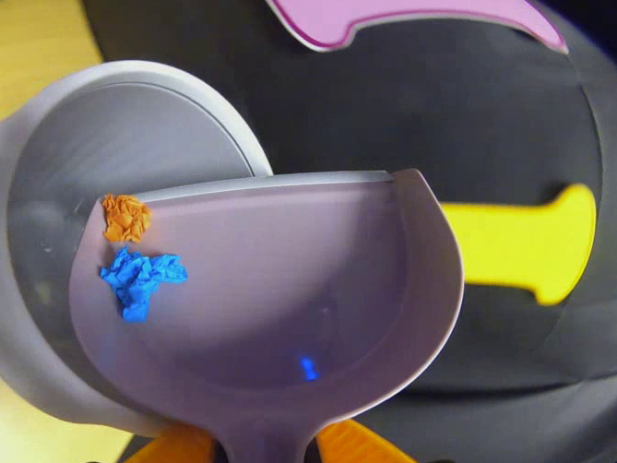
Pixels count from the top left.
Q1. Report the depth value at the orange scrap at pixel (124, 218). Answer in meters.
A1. approx. 0.147 meters

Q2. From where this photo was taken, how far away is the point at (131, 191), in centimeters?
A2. approx. 17.9 centimeters

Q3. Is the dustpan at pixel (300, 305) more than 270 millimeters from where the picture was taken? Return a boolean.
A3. false

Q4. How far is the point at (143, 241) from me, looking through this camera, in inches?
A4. approx. 6.1 inches

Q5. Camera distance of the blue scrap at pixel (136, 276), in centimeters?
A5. approx. 13.7 centimeters

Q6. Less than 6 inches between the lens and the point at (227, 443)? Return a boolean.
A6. true

